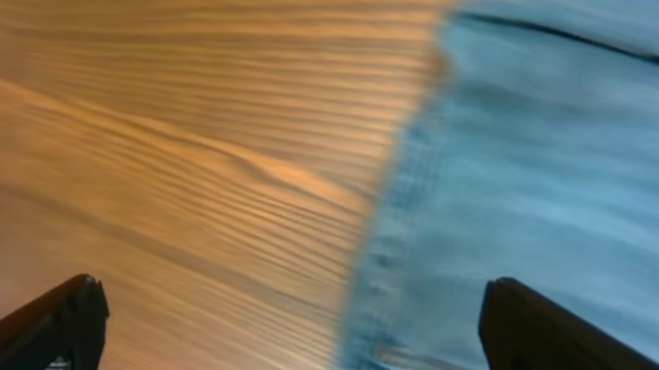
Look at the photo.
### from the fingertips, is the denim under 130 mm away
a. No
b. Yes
a

